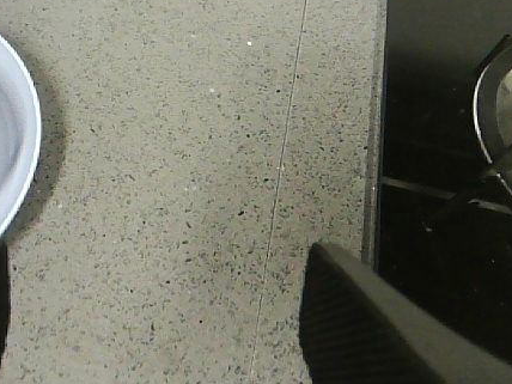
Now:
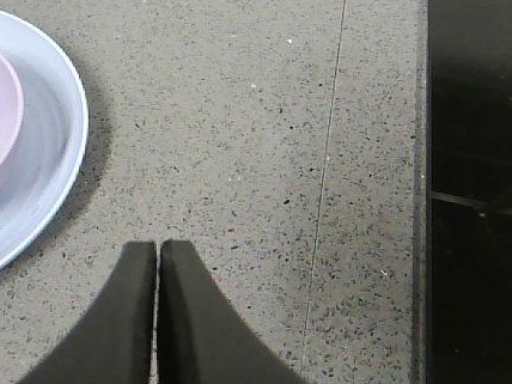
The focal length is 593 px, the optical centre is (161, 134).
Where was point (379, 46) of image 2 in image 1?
[337, 51]
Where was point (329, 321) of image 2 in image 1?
[278, 335]
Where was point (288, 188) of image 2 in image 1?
[243, 199]
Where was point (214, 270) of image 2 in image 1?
[167, 284]
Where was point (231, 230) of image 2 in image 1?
[185, 242]
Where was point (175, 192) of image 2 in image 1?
[130, 201]
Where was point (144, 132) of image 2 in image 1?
[99, 137]
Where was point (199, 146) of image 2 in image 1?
[155, 154]
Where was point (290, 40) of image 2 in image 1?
[249, 42]
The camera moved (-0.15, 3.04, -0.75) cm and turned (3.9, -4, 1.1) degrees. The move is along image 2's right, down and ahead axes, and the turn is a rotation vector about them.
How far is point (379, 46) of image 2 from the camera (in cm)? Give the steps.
Match in image 1: (337, 51)
Lens distortion: small
Corrected for the turn = (337, 51) rotated by (-3.9, 4, -1.1) degrees = (380, 87)
Shift in y = 87 - 46 = 41 px
Pixels from centre = 87 - 134 = -47 px
Depth = (focal length * move down - pixels from centre * move ahead) / shift = (593 * 3.04 - (-47) * (-0.75)) / 41 = (1802.72 - 35.25) / 41 = 1767.47 / 41 = 43.1 cm
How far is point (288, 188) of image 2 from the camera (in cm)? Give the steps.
Match in image 1: (243, 199)
Lens distortion: small
Corrected for the turn = (243, 199) rotated by (-3.9, 4, -1.1) degrees = (288, 239)
Shift in y = 239 - 188 = 51 px
Pixels from centre = 239 - 134 = 105 px
Depth = (focal length * move down - pixels from centre * move ahead) / shift = (593 * 3.04 - 105 * (-0.75)) / 51 = (1802.72 - (-78.75)) / 51 = 1881.47 / 51 = 36.9 cm
